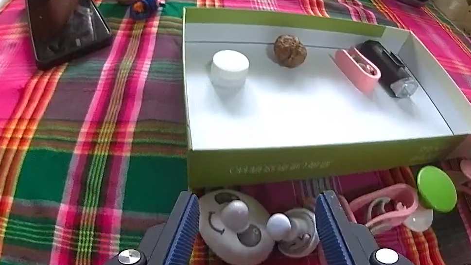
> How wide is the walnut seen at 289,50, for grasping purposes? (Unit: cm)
2.9 cm
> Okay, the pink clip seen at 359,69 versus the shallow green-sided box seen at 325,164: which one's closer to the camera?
the shallow green-sided box
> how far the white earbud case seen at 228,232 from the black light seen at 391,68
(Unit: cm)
20.9 cm
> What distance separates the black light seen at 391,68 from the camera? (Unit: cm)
25.3 cm
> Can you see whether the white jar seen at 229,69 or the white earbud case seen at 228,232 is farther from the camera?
the white jar
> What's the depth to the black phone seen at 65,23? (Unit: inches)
9.1 in
